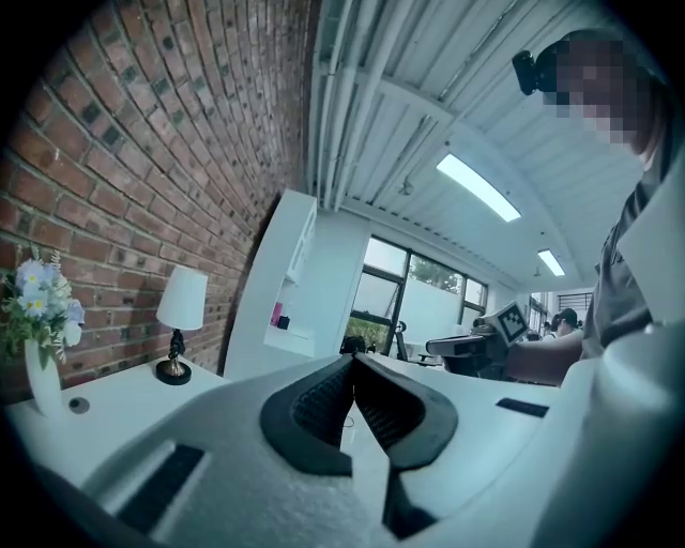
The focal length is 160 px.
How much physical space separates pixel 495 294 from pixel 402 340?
350.3 cm

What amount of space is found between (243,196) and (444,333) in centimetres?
405.5

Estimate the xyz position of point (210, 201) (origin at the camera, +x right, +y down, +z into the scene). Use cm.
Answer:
(-58.2, -31.3, 53.1)

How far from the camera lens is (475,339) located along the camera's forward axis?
0.234 meters

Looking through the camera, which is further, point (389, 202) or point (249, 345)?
point (389, 202)

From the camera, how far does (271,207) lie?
46.11 inches

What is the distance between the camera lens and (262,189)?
0.931 m

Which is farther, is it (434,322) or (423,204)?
(434,322)

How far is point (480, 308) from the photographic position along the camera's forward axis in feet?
11.538

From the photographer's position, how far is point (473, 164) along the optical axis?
131.1 centimetres

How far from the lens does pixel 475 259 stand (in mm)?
3164

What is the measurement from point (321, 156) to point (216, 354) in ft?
6.541

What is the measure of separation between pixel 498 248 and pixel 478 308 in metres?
1.722

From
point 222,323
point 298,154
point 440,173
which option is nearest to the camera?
point 222,323

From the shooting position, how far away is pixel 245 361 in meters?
0.958

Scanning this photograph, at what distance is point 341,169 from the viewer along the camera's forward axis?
1585mm

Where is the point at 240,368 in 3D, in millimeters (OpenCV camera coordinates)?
(-768, 669, 941)

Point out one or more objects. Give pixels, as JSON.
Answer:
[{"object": "lamp", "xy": [181, 321]}]
